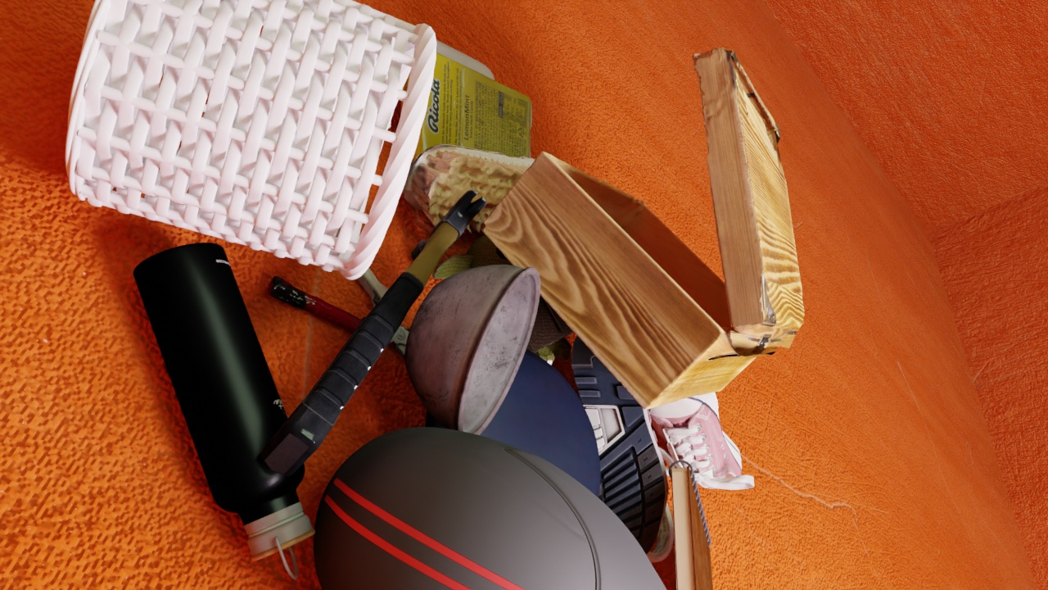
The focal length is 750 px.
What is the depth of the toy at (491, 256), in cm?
78.1
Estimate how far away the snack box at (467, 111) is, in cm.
84.6
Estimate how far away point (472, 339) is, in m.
0.56
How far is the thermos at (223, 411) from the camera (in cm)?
51.0
